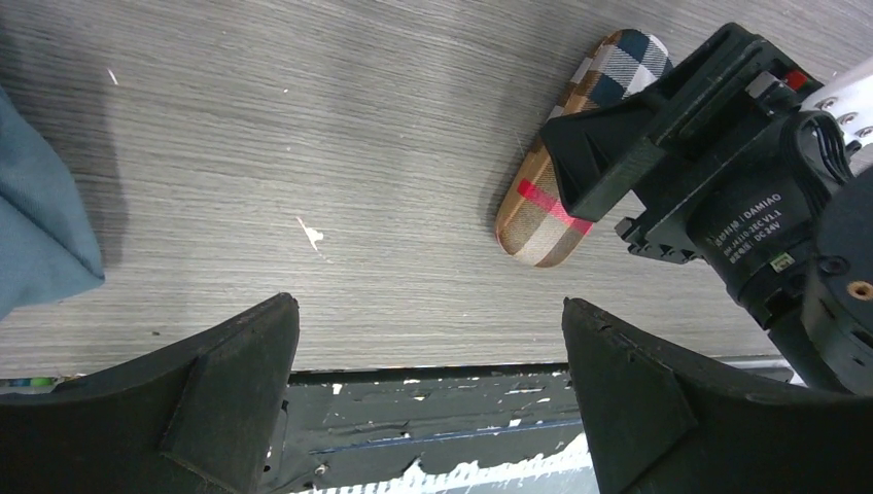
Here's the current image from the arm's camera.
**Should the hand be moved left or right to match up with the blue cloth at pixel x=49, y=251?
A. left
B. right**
A. left

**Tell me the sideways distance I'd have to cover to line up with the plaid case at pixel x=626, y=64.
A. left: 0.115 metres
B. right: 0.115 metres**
B. right: 0.115 metres

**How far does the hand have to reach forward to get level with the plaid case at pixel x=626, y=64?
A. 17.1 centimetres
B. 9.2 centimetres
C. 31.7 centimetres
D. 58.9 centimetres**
A. 17.1 centimetres

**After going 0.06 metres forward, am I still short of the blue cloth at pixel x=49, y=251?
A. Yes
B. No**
B. No

